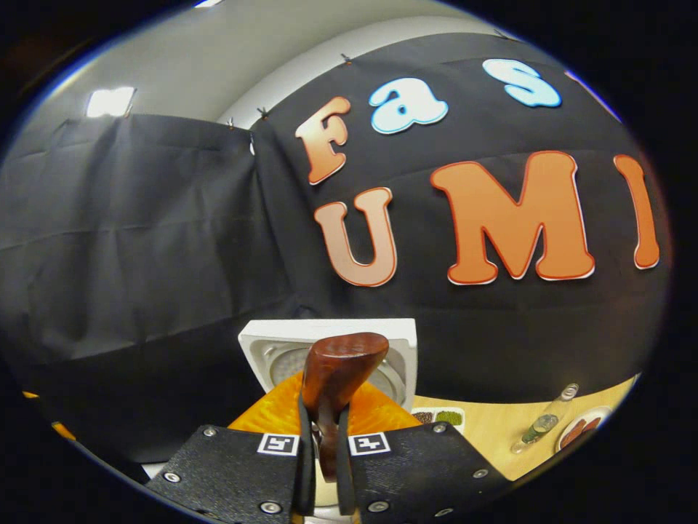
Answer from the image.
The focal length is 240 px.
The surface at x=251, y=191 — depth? 89.1 centimetres
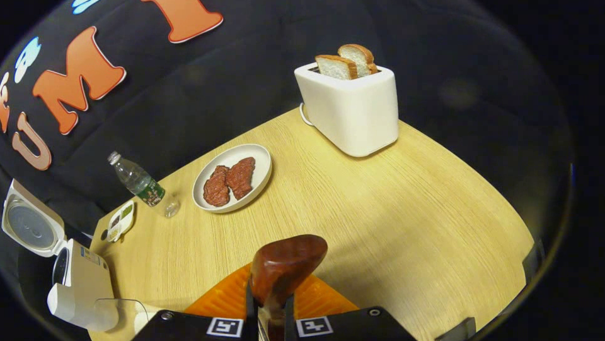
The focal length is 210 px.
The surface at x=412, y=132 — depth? 36.7 centimetres
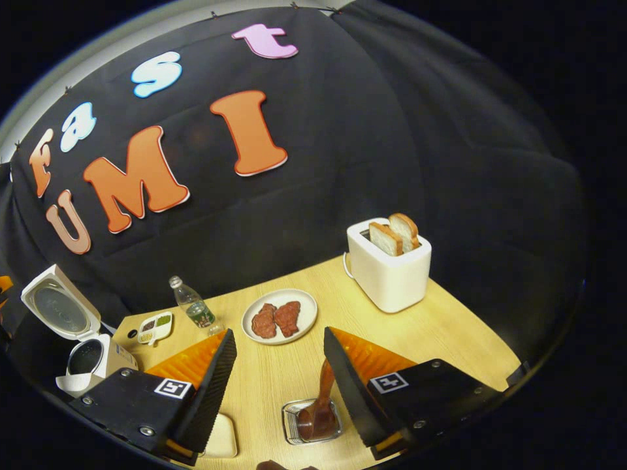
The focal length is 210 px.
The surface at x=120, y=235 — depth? 49.3 centimetres
